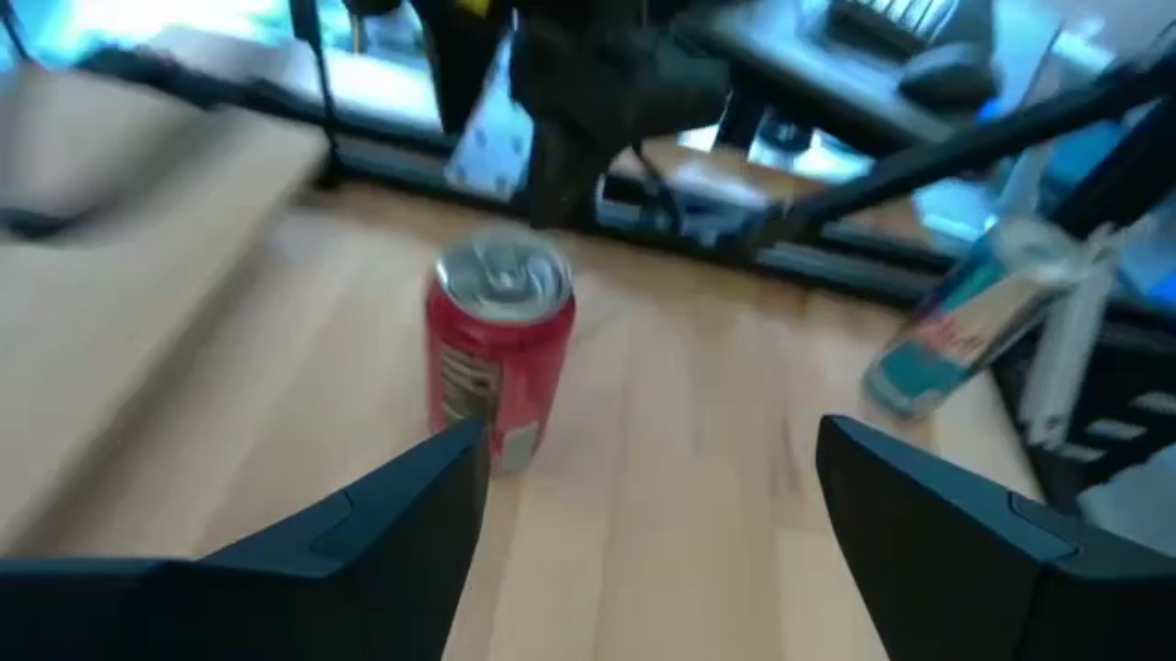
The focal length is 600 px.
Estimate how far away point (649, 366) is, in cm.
38.9
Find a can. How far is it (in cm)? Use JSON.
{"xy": [500, 300], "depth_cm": 22.1}
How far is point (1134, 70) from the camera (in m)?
0.33
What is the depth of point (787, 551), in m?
0.32
